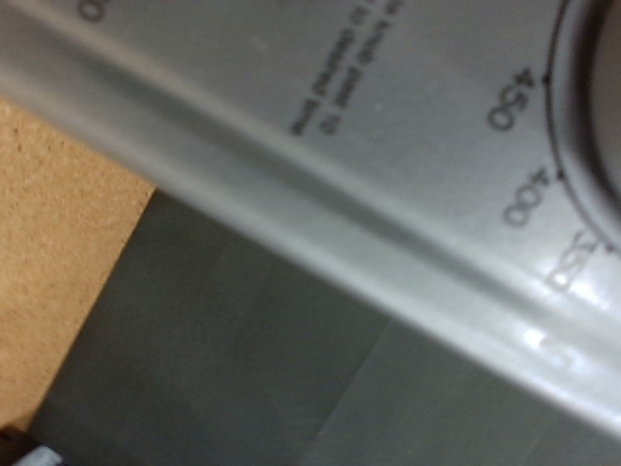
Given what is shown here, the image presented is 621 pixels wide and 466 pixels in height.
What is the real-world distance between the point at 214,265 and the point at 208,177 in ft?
1.224

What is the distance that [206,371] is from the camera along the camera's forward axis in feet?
1.424

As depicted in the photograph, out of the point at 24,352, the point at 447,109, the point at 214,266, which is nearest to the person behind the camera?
the point at 447,109

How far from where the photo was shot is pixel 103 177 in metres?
0.347

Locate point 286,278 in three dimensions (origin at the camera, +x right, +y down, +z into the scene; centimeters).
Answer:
(-2.4, 3.4, 41.7)

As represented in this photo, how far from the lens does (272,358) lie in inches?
16.69

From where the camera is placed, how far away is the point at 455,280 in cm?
6.2

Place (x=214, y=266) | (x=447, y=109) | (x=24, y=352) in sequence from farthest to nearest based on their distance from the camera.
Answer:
(x=214, y=266), (x=24, y=352), (x=447, y=109)

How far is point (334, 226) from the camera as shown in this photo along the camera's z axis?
0.061 metres

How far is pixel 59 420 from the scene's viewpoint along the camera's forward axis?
458 millimetres

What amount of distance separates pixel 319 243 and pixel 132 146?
21mm

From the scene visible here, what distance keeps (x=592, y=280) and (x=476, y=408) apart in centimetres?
36.6

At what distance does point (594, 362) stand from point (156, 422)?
1.408 feet

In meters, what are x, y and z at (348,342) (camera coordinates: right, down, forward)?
(0.020, 0.078, 0.413)

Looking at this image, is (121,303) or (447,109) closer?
(447,109)

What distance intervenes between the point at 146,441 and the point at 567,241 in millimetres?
445

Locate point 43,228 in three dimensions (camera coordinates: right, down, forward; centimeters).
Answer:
(-14.6, -0.1, 31.7)

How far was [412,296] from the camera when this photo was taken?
0.062 metres

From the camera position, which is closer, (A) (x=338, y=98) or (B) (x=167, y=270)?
(A) (x=338, y=98)

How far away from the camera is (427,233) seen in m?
0.061

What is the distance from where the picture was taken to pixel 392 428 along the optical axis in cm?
41.2

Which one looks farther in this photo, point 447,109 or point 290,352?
point 290,352

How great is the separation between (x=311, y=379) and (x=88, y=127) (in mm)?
378
